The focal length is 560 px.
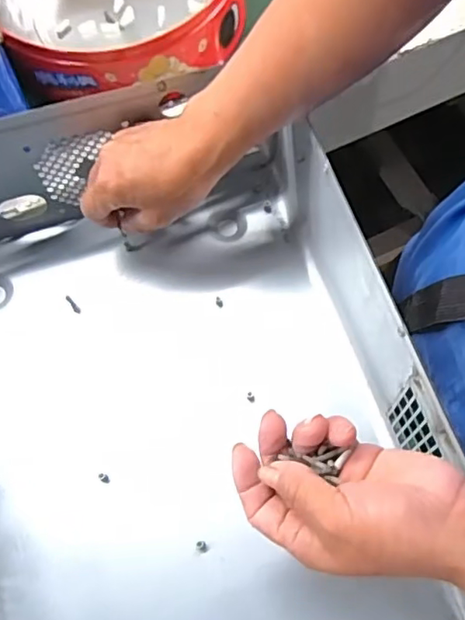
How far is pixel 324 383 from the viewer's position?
1.430ft

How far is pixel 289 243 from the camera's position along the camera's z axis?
1.588 ft

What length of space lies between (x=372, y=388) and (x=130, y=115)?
0.869ft

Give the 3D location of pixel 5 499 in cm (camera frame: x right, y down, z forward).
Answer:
(-16.1, 14.1, 40.3)

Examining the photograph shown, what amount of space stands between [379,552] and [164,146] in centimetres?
29.6

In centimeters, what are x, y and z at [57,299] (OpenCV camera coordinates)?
(-13.7, -0.2, 47.2)

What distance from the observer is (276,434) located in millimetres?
287

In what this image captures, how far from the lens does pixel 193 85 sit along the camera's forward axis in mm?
430

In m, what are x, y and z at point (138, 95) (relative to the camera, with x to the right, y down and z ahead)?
(-0.061, -0.142, 0.422)

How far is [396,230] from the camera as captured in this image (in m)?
1.178

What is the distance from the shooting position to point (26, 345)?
1.506 feet

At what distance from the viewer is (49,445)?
0.427 meters

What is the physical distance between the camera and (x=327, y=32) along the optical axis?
1.092ft

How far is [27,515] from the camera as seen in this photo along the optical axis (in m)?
0.400
